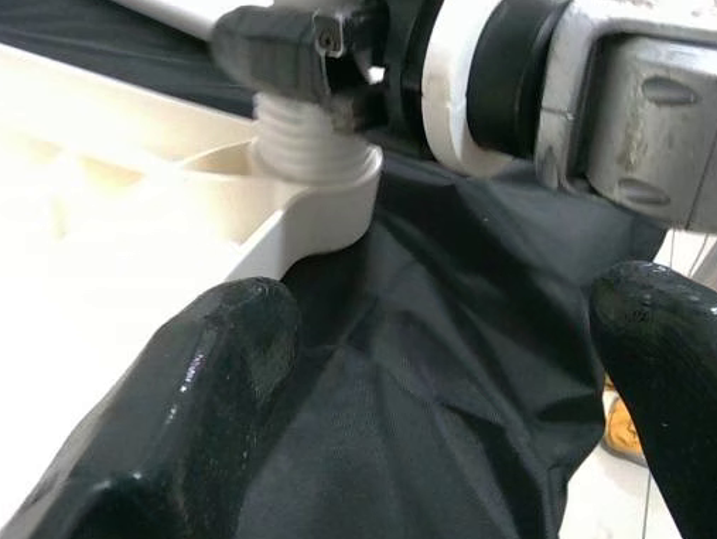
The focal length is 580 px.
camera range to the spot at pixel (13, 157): 10.1 in.
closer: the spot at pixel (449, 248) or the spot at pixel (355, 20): The spot at pixel (355, 20).
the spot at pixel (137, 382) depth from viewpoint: 2.6 in.
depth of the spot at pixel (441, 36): 5.3 in.
